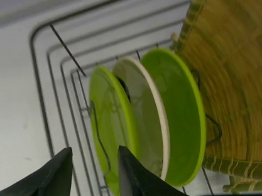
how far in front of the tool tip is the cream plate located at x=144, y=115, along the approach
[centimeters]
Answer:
Looks like 7.1 centimeters.
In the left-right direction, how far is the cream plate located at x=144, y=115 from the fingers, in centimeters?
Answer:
4.4 centimeters right to line up with the cream plate located at x=144, y=115.
